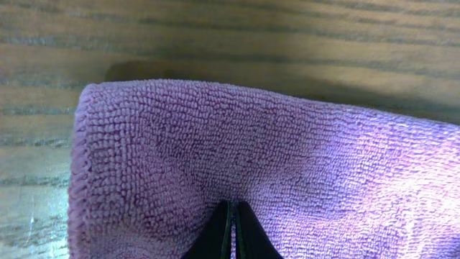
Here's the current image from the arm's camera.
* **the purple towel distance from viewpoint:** 7.6 centimeters
